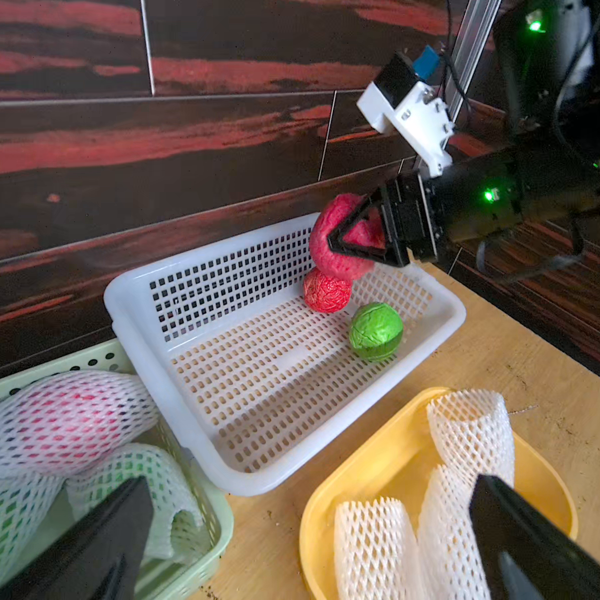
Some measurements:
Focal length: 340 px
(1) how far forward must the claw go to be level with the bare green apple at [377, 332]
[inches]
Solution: 11.3 inches.
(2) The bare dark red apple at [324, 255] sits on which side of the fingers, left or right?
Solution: Right.
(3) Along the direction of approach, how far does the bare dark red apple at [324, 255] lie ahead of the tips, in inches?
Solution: 9.2 inches.
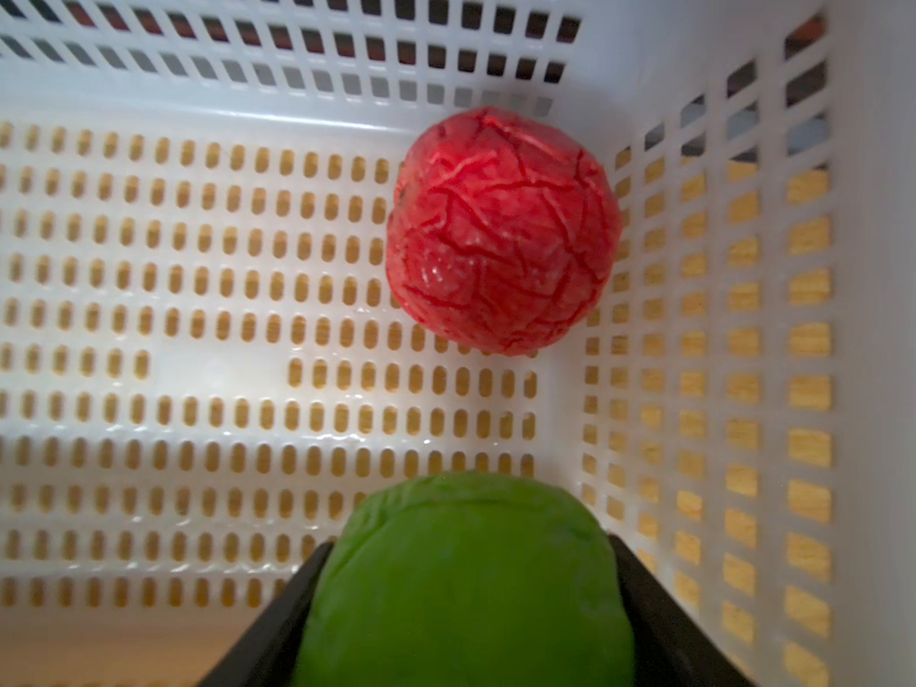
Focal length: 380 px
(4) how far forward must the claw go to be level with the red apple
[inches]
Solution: 1.2 inches.
